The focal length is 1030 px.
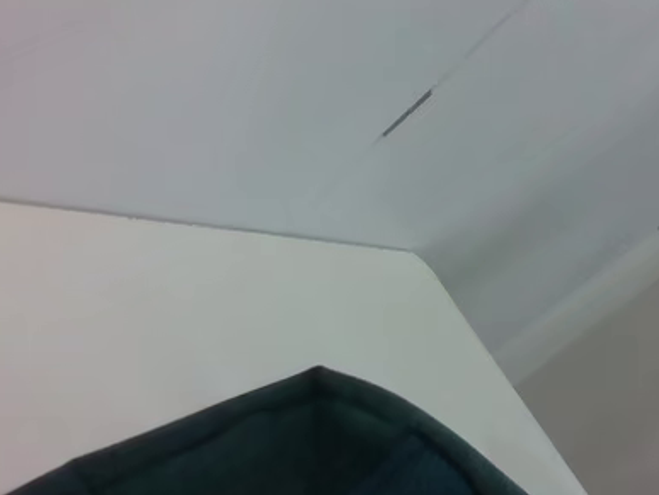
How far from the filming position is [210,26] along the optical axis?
0.483 m

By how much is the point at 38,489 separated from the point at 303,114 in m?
0.269

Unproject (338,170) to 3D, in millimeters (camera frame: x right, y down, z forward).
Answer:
(6, -50, 678)

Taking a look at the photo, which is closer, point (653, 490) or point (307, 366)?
point (307, 366)

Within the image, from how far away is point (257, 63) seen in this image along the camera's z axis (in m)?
0.528

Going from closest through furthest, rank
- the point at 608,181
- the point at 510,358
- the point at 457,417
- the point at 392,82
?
the point at 392,82 < the point at 457,417 < the point at 608,181 < the point at 510,358

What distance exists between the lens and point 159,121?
0.527m

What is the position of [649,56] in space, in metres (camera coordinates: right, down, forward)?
(0.242, -0.144, 0.785)

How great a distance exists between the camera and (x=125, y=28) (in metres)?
0.456

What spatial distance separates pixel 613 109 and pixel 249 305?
380 millimetres

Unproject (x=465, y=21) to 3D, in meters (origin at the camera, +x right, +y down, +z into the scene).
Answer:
(0.078, -0.128, 0.596)

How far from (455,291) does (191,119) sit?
21.76 inches

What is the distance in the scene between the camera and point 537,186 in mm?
905

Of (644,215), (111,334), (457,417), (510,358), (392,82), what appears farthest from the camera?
(510,358)

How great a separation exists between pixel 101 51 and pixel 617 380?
1209 mm

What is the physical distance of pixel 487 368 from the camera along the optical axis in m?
0.852

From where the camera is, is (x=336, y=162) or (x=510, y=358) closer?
(x=336, y=162)

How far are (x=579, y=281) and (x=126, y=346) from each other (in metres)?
0.867

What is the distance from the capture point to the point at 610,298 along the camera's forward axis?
1.443 metres

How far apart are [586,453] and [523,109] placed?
92.4 centimetres

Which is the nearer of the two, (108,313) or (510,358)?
(108,313)

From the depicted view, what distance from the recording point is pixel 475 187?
2.735ft

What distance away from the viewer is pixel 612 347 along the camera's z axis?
1517 millimetres
